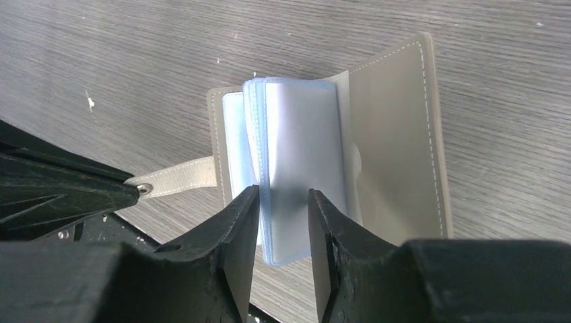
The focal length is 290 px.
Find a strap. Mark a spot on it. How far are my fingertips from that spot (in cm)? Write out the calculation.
Where the fingertips would meet: at (281, 195), depth ≈ 14.9 cm
Strap: at (181, 178), depth ≈ 18.6 cm
Forward = object depth - fingertip depth = 18.6 - 14.9 = 3.7 cm
Right of the fingertips ≈ -6.5 cm
Down from the fingertips ≈ -0.7 cm
Distance = √(forward² + right² + down²) = √(3.7² + (-6.5)² + (-0.7)²) = 7.5 cm
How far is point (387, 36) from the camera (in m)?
0.168
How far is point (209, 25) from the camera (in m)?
0.221
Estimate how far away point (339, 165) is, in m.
0.175
